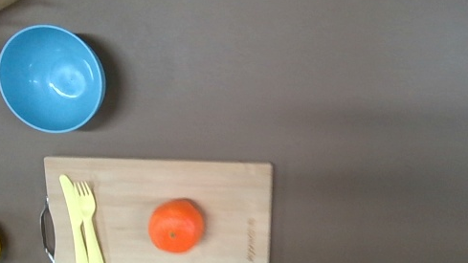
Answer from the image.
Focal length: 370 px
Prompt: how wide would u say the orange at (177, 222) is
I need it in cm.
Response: Just about 7.3 cm.

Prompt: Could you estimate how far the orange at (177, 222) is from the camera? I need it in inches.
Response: 19.5 in from the camera.

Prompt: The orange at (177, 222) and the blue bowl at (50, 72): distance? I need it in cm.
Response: The distance is about 26.9 cm.

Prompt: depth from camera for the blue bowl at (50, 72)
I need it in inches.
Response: Its depth is about 19.8 in.

